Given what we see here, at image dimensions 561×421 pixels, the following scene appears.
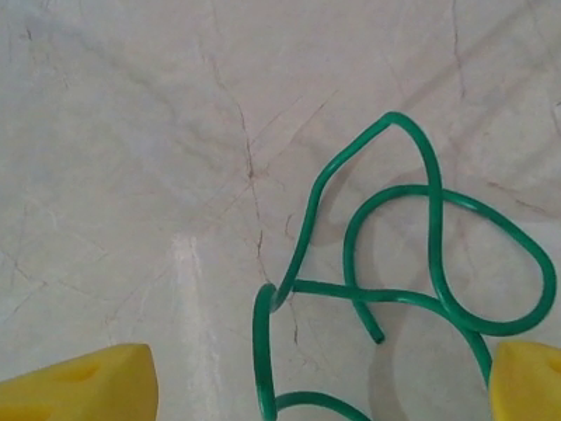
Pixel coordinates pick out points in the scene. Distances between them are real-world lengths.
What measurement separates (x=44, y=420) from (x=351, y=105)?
0.396 feet

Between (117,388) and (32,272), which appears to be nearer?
(117,388)

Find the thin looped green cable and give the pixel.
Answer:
[362, 291]

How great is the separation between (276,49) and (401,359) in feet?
0.34

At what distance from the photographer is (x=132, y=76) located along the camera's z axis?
0.20 meters

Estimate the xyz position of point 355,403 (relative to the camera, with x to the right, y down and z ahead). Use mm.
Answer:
(19, 48, 141)

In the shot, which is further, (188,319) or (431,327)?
(188,319)

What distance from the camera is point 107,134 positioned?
0.19 meters

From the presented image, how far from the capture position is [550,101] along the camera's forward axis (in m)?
0.15

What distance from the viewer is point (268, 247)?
0.16m

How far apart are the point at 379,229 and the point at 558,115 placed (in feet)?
0.19

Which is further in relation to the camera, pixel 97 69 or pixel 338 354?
pixel 97 69

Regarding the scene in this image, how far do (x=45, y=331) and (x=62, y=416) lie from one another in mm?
113

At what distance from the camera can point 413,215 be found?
15.0 cm

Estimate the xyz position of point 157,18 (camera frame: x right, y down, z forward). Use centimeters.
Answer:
(-4.5, -7.0, 20.0)

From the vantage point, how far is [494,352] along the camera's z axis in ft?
0.44

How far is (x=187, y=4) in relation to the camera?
7.77 inches

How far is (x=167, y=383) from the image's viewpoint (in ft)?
0.52
